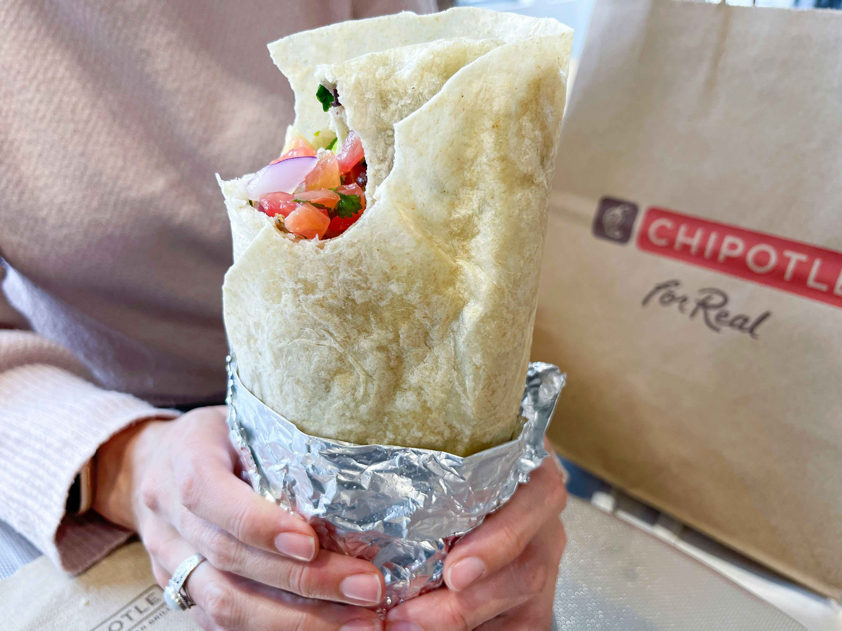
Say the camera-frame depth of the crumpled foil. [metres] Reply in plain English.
It's about 0.192 meters away.
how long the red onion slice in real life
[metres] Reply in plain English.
About 0.023 meters.
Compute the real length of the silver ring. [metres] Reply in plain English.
Roughly 0.021 meters.
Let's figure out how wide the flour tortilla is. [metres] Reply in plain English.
My estimate is 0.091 meters.
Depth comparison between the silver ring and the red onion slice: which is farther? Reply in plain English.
The silver ring, by depth.
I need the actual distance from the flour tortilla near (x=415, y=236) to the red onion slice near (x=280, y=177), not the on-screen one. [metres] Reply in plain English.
approx 0.052 meters
